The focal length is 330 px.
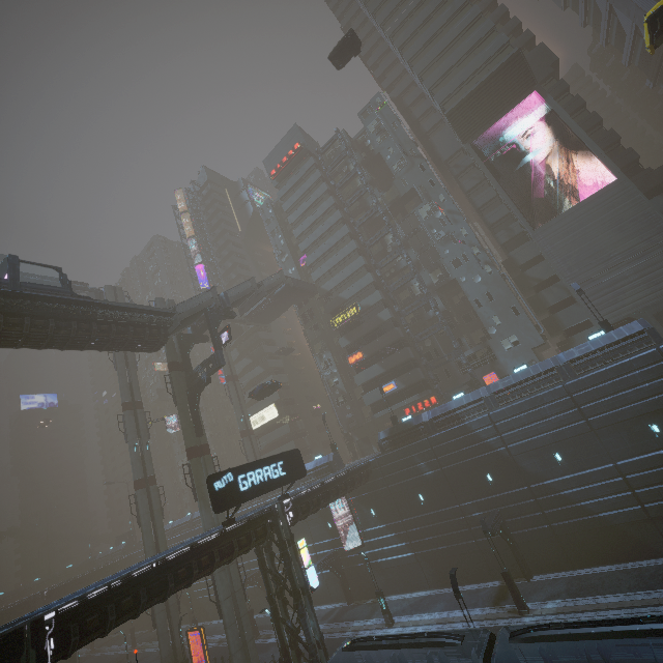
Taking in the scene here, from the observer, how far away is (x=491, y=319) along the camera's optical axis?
1580 inches

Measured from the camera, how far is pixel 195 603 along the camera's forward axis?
159ft

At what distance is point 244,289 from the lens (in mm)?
40938

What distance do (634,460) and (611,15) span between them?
235 feet

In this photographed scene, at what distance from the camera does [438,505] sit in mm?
30031

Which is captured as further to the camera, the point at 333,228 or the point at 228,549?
the point at 333,228

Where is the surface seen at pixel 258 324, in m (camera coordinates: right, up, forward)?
(-12.43, 1.15, 56.44)

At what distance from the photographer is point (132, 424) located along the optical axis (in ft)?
127

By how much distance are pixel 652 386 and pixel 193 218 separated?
79234mm

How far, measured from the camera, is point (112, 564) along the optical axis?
57500mm

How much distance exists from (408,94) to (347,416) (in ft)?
165

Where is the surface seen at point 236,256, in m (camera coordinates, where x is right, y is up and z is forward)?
(-20.14, 15.96, 70.44)

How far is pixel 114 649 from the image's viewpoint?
52250 millimetres

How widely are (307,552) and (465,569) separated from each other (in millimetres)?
14580

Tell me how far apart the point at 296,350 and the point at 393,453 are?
1542 inches

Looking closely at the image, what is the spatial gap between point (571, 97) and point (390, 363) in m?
37.9

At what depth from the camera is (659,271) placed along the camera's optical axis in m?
30.8

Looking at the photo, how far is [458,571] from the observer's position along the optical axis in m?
28.6

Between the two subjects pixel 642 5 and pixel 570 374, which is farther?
pixel 642 5

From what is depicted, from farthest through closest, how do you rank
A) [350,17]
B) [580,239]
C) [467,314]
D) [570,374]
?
[350,17]
[467,314]
[580,239]
[570,374]

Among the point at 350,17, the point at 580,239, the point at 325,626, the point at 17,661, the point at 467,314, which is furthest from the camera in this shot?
the point at 350,17

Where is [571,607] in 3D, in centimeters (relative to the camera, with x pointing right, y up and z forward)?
(1482, -1706, 2048)

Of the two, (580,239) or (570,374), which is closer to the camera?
(570,374)
